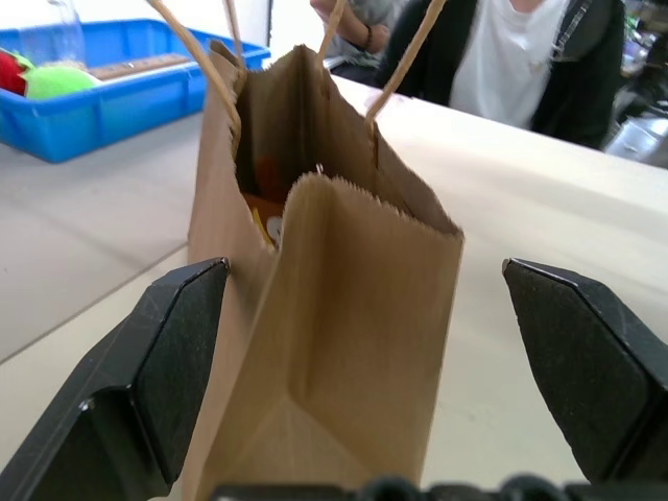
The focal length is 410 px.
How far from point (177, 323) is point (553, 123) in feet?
3.342

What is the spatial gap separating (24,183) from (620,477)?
0.453 meters

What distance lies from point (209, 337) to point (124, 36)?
0.674m

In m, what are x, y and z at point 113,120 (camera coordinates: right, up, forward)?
(-0.223, 0.133, 0.413)

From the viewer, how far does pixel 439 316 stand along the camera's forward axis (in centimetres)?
11.3

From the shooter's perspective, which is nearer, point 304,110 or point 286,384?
point 286,384

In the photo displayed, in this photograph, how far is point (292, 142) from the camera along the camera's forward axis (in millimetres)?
203

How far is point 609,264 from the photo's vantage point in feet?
1.220

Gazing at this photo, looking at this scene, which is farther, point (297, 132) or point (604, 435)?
point (297, 132)

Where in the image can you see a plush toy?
(266,193)

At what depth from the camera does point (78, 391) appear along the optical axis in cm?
5.8

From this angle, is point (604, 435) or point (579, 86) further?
point (579, 86)

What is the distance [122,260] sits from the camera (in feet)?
0.970

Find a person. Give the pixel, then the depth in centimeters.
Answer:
[501,57], 86.2 centimeters

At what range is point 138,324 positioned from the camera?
6.7 centimetres

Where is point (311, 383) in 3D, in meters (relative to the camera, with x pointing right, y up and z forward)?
(-0.008, -0.045, 0.142)

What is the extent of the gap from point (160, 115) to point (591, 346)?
1.630 feet

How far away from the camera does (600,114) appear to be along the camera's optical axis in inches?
34.73

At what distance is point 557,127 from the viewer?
2.960ft
